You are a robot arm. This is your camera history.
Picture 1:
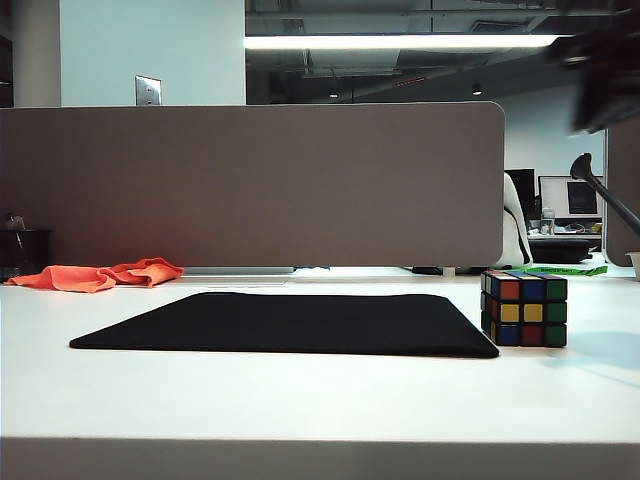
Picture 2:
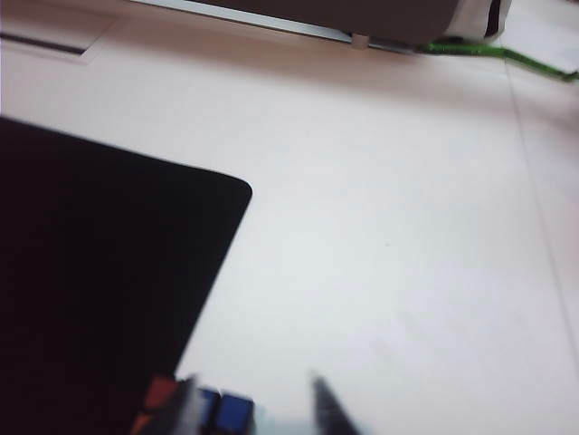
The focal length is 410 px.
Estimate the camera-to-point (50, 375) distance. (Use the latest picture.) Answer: 0.270 meters
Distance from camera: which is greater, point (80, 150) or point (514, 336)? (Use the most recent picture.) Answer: point (80, 150)
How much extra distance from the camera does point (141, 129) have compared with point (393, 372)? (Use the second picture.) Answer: 0.130 meters
